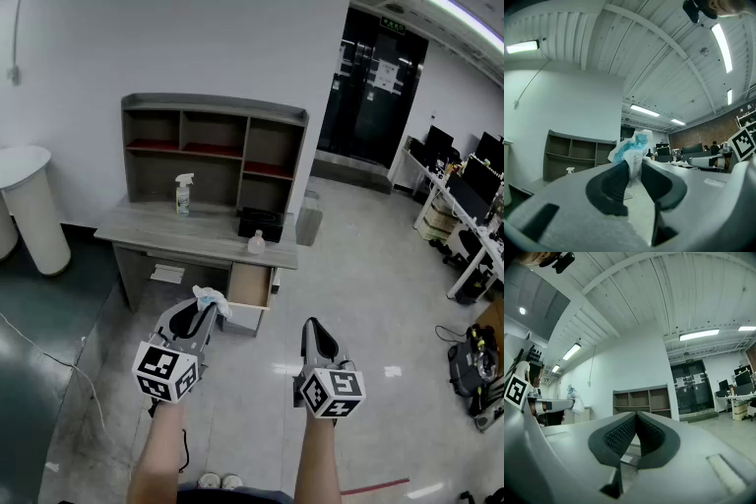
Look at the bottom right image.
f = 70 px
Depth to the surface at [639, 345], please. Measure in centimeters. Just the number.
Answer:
140.1
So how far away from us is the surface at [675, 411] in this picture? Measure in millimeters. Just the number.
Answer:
828
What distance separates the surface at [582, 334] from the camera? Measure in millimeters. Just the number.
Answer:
1820
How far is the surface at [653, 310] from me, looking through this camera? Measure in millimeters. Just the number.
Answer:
1254
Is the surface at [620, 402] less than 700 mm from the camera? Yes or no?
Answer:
no
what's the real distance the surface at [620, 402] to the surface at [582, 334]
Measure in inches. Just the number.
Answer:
83.5
